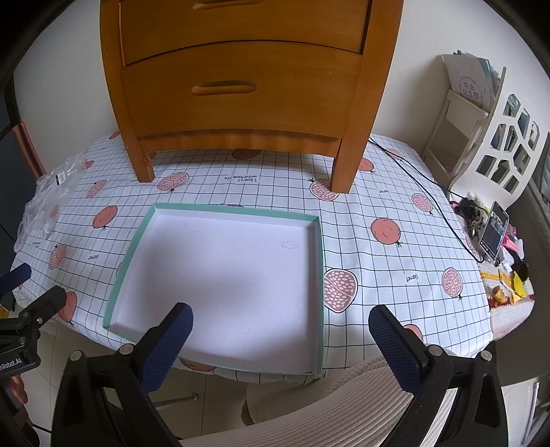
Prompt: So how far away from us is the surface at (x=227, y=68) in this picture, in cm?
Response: 21.7

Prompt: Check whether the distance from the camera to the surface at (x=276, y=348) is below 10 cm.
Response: no

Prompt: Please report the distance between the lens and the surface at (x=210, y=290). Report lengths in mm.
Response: 282

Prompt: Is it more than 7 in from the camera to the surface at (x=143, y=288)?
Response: yes

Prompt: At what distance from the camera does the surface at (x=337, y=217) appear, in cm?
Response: 38.2

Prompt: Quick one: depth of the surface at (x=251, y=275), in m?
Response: 0.301

